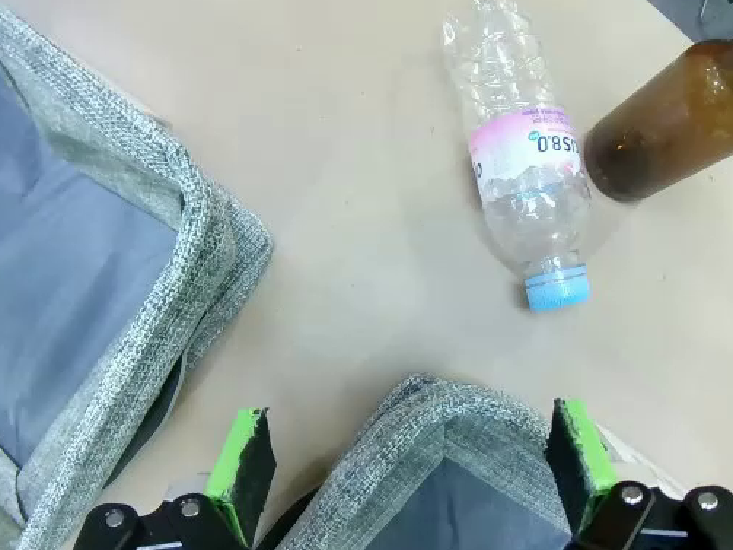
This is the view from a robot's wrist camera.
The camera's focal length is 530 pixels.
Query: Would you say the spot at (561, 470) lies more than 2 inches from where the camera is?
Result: yes
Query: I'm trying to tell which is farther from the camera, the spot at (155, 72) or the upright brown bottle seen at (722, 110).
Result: the spot at (155, 72)
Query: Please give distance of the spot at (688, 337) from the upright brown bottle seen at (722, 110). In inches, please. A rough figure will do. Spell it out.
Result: six inches
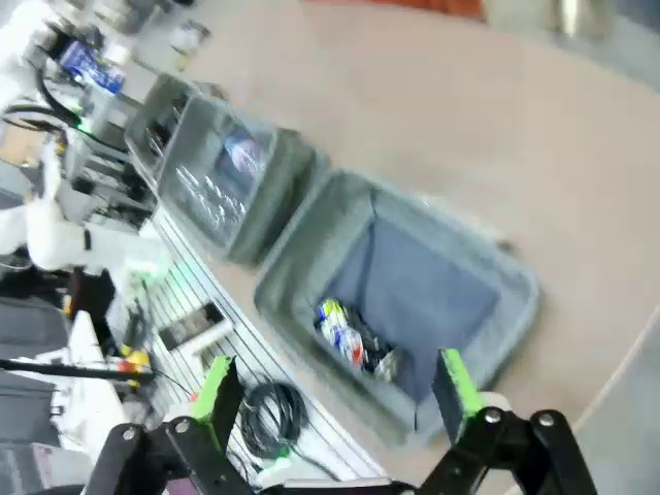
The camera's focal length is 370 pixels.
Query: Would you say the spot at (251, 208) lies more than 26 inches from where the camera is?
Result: no
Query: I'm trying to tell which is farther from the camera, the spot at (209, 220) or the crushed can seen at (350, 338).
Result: the spot at (209, 220)
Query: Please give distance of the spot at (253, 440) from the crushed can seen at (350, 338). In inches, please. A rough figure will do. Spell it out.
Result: sixteen inches
